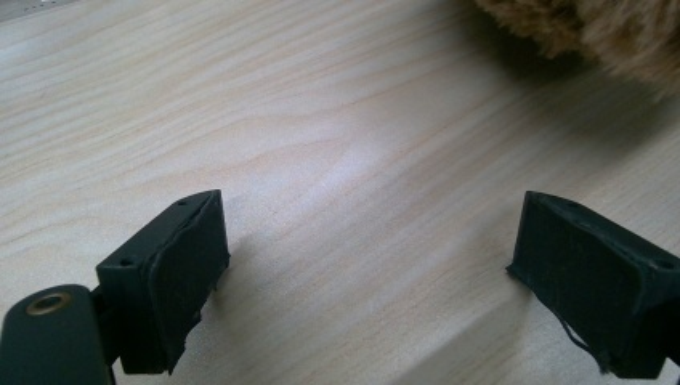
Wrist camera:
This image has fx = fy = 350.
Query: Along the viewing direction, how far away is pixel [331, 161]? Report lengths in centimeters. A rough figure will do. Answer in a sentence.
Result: Pixel [331, 161] is at a depth of 12 cm.
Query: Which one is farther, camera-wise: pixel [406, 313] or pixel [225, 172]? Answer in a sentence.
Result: Between pixel [406, 313] and pixel [225, 172], the one lying at greater depth is pixel [225, 172].
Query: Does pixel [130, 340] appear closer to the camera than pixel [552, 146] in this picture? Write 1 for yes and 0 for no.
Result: 1
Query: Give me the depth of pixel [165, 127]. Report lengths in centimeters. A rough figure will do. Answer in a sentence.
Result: From the viewpoint of this photo, pixel [165, 127] is 13 cm away.
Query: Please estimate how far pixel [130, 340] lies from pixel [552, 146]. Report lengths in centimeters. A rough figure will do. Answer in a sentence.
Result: Going straight from pixel [130, 340] to pixel [552, 146] covers 13 cm.
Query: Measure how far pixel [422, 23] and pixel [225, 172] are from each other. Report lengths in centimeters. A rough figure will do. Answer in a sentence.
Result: From pixel [422, 23] to pixel [225, 172] it is 10 cm.
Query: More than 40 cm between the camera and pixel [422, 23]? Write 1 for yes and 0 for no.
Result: 0
